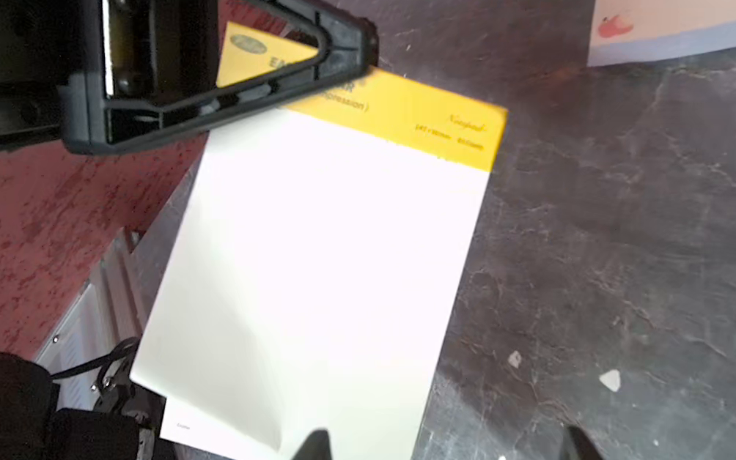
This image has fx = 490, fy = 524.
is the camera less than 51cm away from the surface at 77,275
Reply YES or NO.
NO

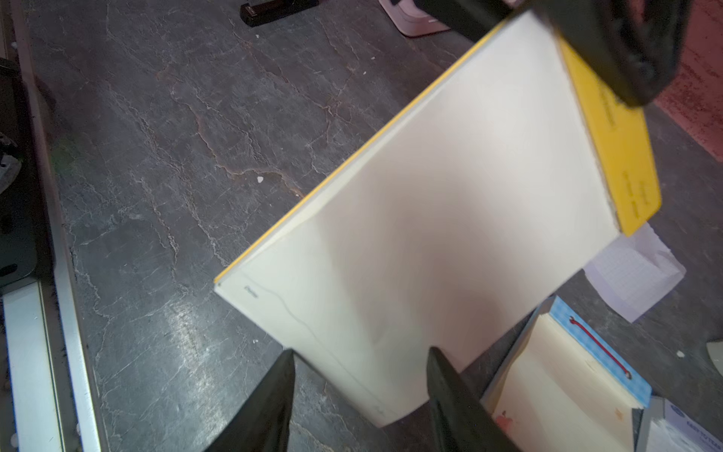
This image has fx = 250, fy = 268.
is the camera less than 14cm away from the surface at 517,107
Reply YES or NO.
YES

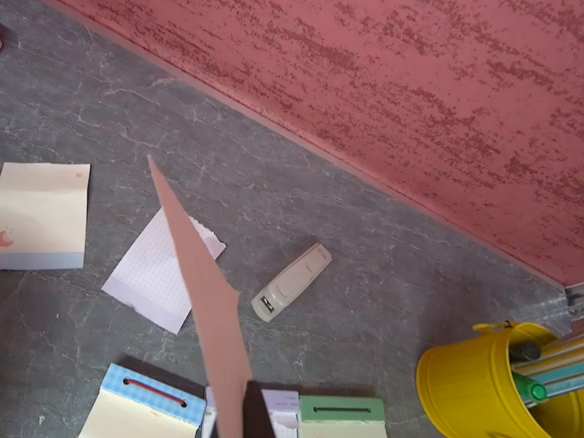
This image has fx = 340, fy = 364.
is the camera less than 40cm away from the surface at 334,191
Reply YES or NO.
NO

